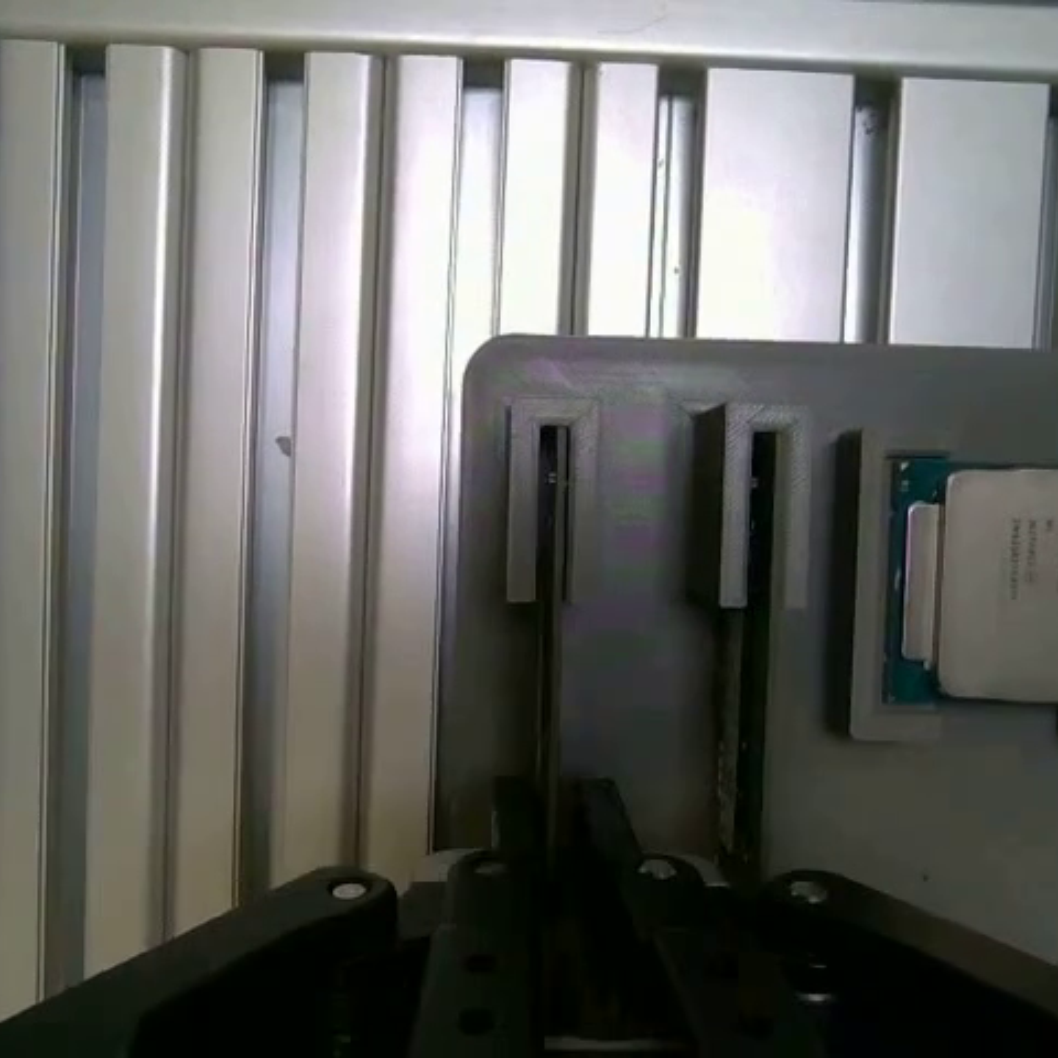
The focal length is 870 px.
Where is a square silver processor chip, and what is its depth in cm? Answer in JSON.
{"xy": [1030, 585], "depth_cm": 15.7}
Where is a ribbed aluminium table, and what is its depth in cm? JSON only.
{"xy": [120, 552], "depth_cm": 18.0}
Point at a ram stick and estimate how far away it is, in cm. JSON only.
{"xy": [547, 576], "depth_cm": 15.0}
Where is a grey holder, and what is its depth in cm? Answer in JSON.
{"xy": [1021, 862], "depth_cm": 17.1}
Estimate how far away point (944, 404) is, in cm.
16.9
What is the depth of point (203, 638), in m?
0.181
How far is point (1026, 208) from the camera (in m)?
0.176
